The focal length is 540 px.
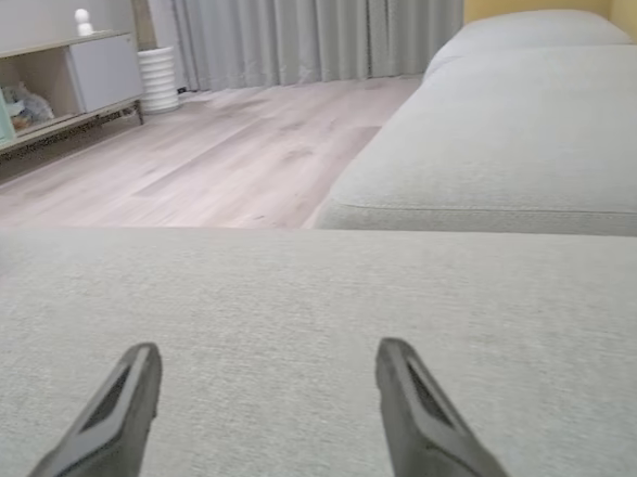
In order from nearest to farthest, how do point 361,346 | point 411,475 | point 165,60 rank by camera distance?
point 411,475 → point 361,346 → point 165,60

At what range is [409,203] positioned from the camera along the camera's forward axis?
0.622 meters

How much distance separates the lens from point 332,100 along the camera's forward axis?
312.6 cm

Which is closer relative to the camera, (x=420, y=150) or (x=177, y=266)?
(x=177, y=266)

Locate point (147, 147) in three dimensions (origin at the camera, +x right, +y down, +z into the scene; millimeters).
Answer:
(-819, -430, 2560)

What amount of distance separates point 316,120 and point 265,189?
0.965 m

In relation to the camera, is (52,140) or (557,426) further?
(52,140)

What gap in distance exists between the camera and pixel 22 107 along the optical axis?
2504mm

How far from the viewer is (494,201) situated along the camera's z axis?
59.6 centimetres

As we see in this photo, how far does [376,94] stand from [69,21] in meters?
1.757

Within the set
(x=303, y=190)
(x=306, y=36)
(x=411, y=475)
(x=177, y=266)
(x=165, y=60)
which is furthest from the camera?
(x=306, y=36)

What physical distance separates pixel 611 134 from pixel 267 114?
2453 mm

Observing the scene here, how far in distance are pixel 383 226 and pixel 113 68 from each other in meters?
2.660

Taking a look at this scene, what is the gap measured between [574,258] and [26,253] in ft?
1.473

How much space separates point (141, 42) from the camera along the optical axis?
3371 millimetres

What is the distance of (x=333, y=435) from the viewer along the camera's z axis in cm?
22.4

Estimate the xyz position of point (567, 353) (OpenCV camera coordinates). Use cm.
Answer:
(11.8, 5.6, 26.3)

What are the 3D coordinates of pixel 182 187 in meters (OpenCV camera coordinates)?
(-0.492, -0.186, 1.939)

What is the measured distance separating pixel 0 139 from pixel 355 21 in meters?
2.323

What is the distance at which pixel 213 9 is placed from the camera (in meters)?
3.872

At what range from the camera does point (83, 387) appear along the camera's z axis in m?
0.270

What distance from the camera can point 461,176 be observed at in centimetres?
63.6

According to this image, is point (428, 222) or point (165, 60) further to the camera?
point (165, 60)
